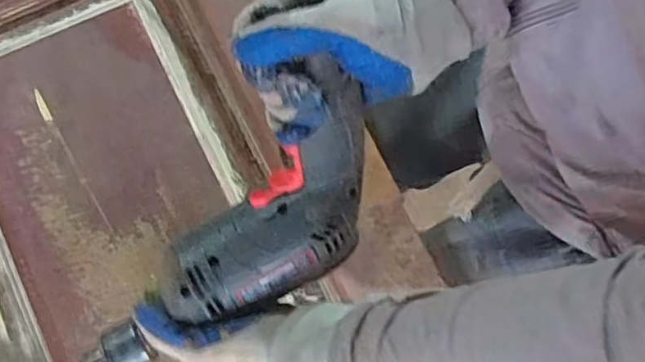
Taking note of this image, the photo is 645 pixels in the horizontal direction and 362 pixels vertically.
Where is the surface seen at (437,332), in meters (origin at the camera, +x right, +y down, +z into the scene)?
(0.066, 0.090, 0.380)

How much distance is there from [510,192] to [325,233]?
15.0 centimetres

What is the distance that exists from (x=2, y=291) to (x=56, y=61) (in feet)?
0.738

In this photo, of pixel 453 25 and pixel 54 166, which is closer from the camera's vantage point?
pixel 453 25

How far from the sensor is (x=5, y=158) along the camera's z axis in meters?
0.532

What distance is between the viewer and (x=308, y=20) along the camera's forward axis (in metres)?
0.344

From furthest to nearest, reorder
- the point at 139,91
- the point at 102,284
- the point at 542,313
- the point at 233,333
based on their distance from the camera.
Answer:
the point at 139,91 → the point at 102,284 → the point at 233,333 → the point at 542,313

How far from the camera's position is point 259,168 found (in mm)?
572

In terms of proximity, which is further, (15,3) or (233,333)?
(15,3)

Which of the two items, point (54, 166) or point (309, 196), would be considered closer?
point (309, 196)

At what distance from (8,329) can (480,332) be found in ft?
1.269

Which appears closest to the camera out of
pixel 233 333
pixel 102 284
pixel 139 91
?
pixel 233 333

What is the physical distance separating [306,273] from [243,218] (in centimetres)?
6.1

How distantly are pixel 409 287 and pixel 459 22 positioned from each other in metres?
0.269

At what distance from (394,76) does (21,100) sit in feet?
1.219

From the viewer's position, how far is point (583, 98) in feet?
1.181

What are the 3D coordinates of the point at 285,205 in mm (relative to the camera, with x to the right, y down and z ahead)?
(-26, 17, 426)

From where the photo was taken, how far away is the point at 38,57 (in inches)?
22.30

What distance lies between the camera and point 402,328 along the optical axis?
396mm

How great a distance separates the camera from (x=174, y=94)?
0.587 meters

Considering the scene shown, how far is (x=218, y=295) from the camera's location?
0.426m

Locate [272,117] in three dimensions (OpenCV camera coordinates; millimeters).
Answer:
(-32, -39, 388)

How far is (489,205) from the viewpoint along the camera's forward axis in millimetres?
536
